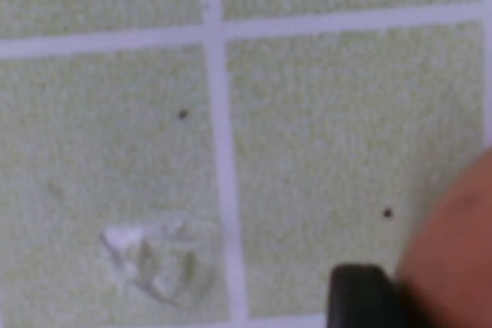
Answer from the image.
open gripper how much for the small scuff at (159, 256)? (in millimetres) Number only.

17

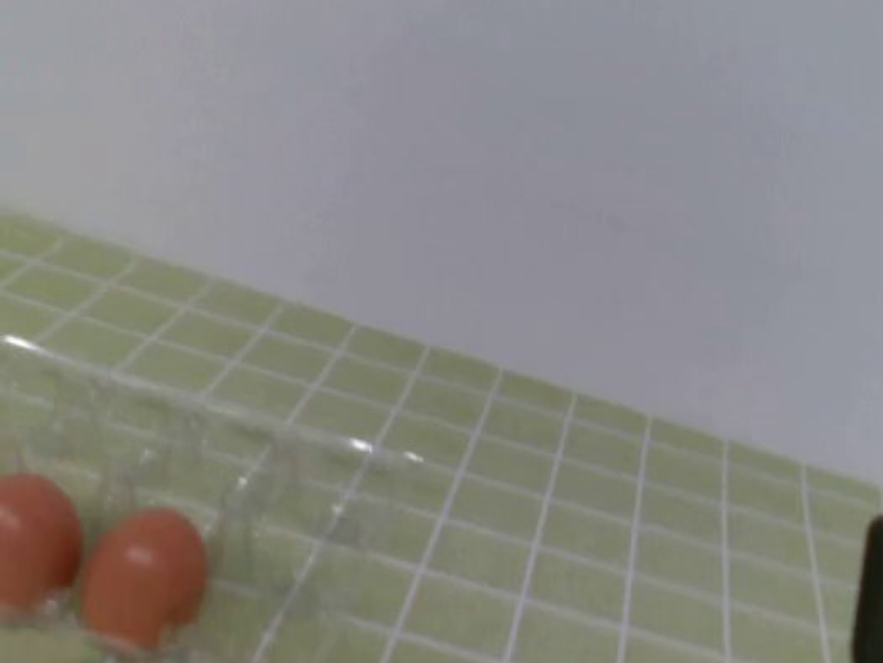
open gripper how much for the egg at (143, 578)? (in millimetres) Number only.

44

